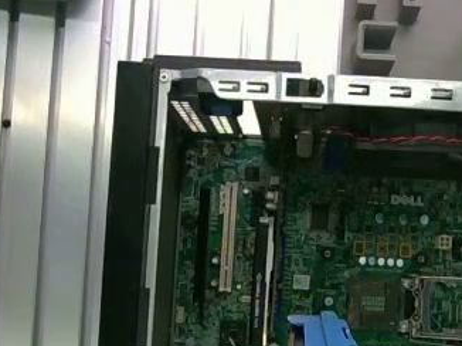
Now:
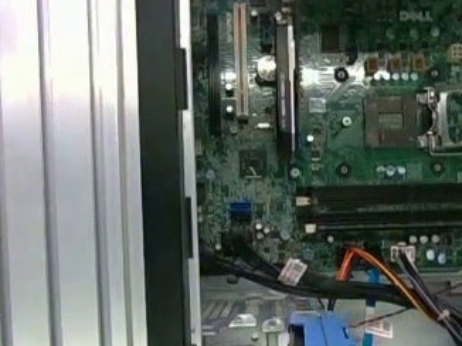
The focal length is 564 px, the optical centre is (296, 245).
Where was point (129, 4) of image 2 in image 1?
hidden
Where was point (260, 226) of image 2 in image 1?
out of view
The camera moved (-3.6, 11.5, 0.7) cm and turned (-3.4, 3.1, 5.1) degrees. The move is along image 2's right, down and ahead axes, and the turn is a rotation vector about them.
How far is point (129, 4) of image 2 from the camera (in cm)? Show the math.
Same point in image 1: hidden, so can't triangulate
Depth ≈ 45.8 cm
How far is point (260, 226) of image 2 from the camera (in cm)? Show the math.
Same point in image 1: out of view, so can't triangulate
Depth ≈ 43.6 cm
